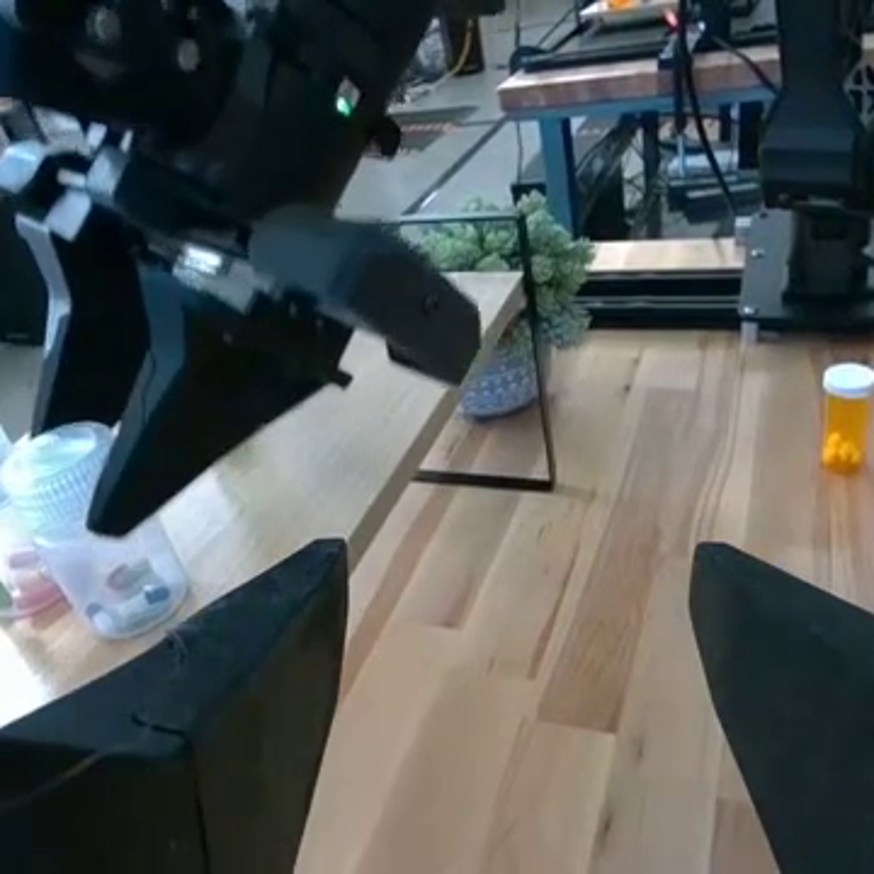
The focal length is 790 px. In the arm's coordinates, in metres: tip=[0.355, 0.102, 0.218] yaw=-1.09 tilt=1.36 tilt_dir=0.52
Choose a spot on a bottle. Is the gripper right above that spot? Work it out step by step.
Bottle: pixel (115, 571)
Spot straight below the gripper: below the image
Offset right in the image ~ -0.126 m
Offset up in the image ~ 0.093 m
Image right, in the arm's axes = (cos(yaw), sin(yaw)) = (cos(-1.09), sin(-1.09)) = (0.462, -0.887)
Image up, in the arm's axes = (-sin(yaw), cos(yaw)) = (0.887, 0.462)
Move = offset right * image right + offset up * image up = -0.126 * (0.462, -0.887) + 0.093 * (0.887, 0.462) = (0.024, 0.155) m
New position = tip + move = (0.355, 0.102) + (0.024, 0.155) = (0.379, 0.257) m
Length of the move = sqrt(0.024**2 + 0.155**2) = 0.157 m
Lined up (within 0.02 m)? 0.157 >= 0.02, so no
